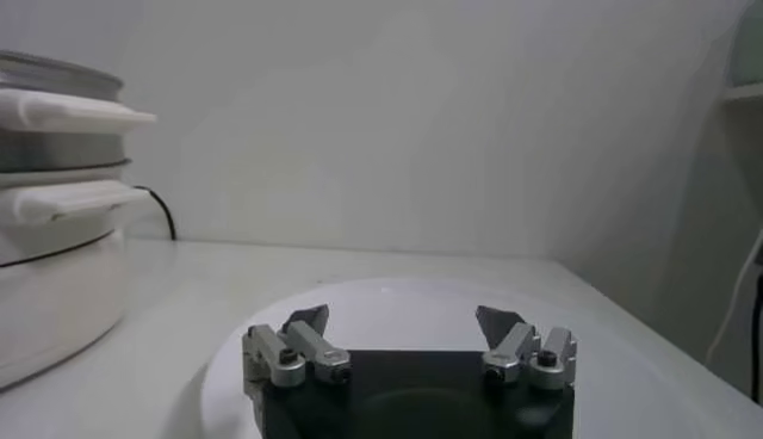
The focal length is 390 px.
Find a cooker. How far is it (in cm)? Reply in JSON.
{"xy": [48, 274], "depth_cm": 27.6}
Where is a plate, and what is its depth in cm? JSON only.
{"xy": [394, 298], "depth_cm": 42.3}
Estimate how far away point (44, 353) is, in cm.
28.1
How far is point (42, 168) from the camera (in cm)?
26.1
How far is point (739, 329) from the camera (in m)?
0.582
